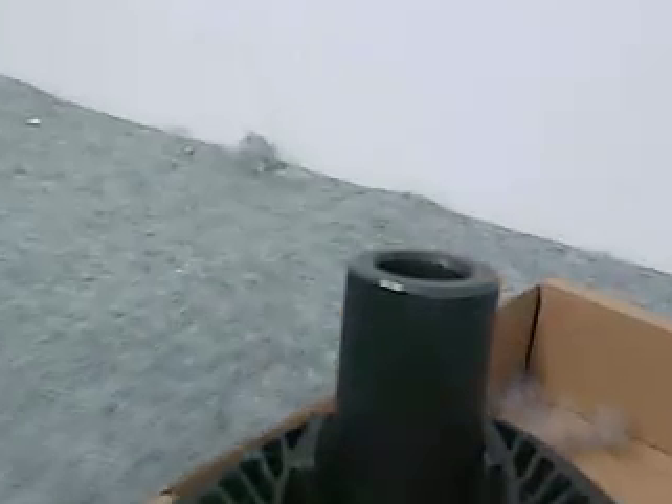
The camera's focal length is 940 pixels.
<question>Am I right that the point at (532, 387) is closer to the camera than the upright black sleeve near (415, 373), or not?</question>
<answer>no</answer>
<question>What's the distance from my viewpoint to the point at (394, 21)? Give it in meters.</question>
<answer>Depth: 0.502 m.</answer>
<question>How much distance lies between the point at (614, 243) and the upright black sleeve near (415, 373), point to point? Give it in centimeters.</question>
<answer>They're about 37.6 cm apart.</answer>
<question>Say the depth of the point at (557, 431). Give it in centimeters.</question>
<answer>Approximately 29.3 cm.</answer>
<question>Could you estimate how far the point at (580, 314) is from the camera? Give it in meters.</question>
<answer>I'd estimate 0.295 m.</answer>
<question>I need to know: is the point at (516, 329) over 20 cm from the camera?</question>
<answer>yes</answer>
